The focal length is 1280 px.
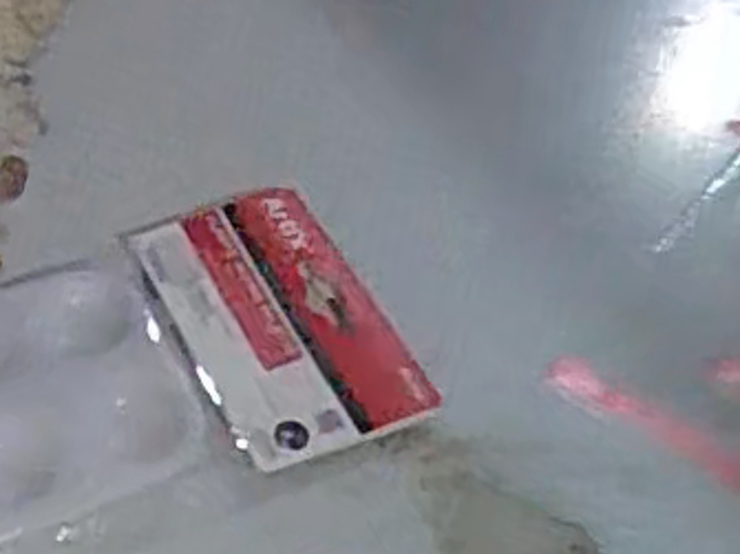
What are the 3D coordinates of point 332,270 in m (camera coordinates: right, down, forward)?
(-0.013, -0.002, 0.434)

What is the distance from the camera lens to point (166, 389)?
39.2cm

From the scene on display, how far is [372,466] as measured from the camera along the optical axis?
0.39 metres

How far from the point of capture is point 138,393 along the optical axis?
38.9 centimetres

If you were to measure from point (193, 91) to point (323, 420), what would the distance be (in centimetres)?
17.8

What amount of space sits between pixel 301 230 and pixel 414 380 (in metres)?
0.07

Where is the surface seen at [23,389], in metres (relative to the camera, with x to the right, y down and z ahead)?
(-0.106, 0.035, 0.384)

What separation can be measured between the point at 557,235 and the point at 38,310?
0.692ft

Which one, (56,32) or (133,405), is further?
(56,32)

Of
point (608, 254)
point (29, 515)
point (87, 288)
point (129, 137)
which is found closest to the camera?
point (29, 515)

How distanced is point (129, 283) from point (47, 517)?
89mm

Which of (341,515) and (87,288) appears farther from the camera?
(87,288)

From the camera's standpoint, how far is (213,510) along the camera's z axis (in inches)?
14.71

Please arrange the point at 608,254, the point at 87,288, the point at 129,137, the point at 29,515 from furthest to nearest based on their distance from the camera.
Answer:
the point at 608,254 → the point at 129,137 → the point at 87,288 → the point at 29,515

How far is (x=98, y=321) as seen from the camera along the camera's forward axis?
40.6 cm

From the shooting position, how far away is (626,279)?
1.765ft

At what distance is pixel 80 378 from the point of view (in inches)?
15.27

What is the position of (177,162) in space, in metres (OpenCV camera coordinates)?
(-0.072, -0.043, 0.477)

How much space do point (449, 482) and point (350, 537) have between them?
0.04 m

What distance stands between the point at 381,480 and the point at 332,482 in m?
0.01

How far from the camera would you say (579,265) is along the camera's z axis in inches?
20.63

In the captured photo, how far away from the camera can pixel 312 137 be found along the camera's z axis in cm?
50.6
